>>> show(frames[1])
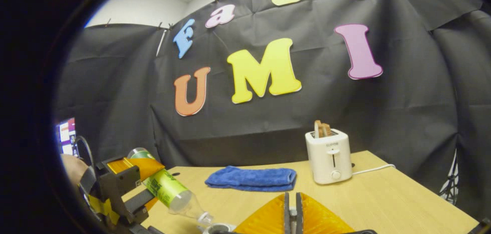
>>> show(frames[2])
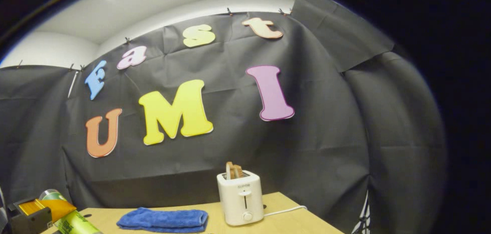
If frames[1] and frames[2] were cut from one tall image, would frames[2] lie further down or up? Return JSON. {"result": "up"}
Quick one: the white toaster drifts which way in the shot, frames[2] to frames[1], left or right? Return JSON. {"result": "right"}
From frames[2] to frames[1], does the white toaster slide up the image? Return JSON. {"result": "yes"}
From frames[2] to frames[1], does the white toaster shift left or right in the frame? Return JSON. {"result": "right"}
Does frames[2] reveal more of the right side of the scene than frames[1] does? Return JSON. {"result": "yes"}
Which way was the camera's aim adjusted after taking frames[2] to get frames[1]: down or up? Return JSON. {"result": "down"}
